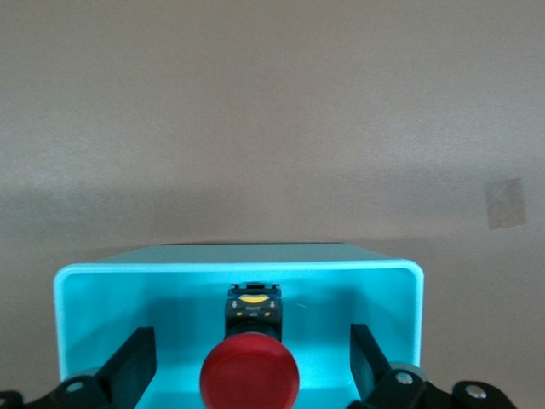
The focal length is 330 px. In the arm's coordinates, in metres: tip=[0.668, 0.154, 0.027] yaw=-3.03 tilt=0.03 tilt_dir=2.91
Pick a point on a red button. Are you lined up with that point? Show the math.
Red button: pixel (249, 375)
Going straight down, the gripper lands at: (254, 333)
Gap right in the picture ~ -0.001 m
Gap up in the picture ~ -0.003 m
Picture right, in the arm's axes = (cos(yaw), sin(yaw)) = (cos(-3.03), sin(-3.03)) = (-0.994, -0.111)
Picture up, in the arm's axes = (-sin(yaw), cos(yaw)) = (0.111, -0.994)
Move = gap right * picture right + gap up * picture up = -0.001 * (-0.994, -0.111) + (-0.003) * (0.111, -0.994) = (0.001, 0.003) m
Target = tip + move = (0.668, 0.154) + (0.001, 0.003) = (0.669, 0.157) m
Distance to move = sqrt(0.001**2 + 0.003**2) = 0.003 m
Lined up (within 0.02 m)? 0.003 < 0.02, so yes
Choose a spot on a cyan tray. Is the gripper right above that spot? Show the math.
Cyan tray: pixel (239, 267)
Going straight down, the gripper lands at: (254, 333)
Gap right in the picture ~ -0.005 m
Gap up in the picture ~ 0.039 m
Picture right, in the arm's axes = (cos(yaw), sin(yaw)) = (cos(-3.03), sin(-3.03)) = (-0.994, -0.111)
Picture up, in the arm's axes = (-sin(yaw), cos(yaw)) = (0.111, -0.994)
Move = gap right * picture right + gap up * picture up = -0.005 * (-0.994, -0.111) + 0.039 * (0.111, -0.994) = (0.009, -0.038) m
Target = tip + move = (0.668, 0.154) + (0.009, -0.038) = (0.677, 0.116) m
Distance to move = sqrt(0.009**2 + (-0.038)**2) = 0.039 m
Lined up (within 0.02 m)? 0.039 >= 0.02, so no
